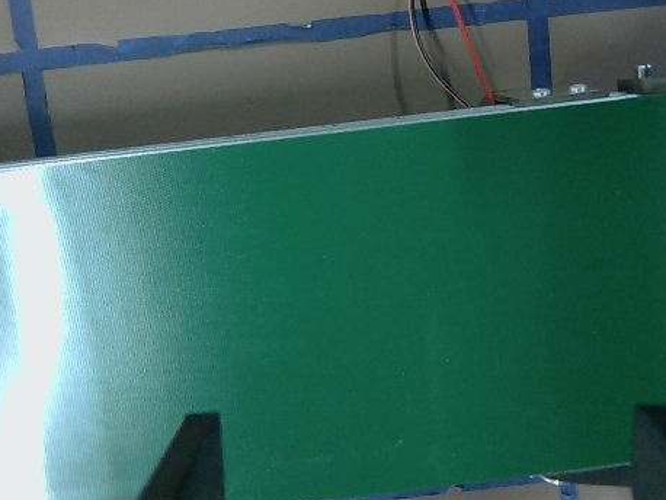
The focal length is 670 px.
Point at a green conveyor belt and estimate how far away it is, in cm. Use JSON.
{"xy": [413, 304], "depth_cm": 26.0}
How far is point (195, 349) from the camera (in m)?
0.259
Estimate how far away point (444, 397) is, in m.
0.266
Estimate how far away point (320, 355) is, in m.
0.262
